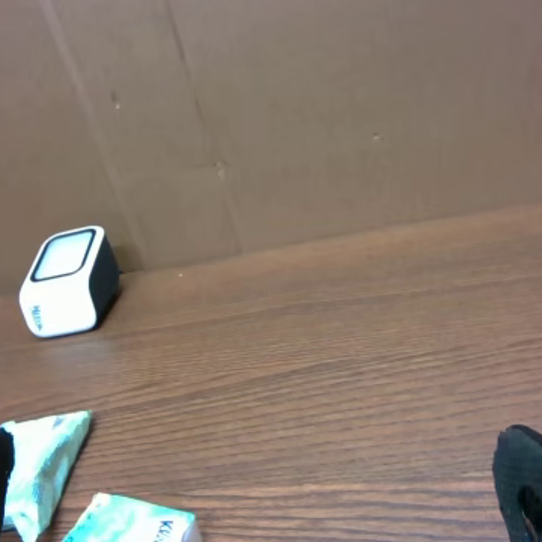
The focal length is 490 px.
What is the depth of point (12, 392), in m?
0.494
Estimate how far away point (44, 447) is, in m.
0.361
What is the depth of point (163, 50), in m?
0.558
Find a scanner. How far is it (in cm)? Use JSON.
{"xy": [73, 282], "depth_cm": 55.3}
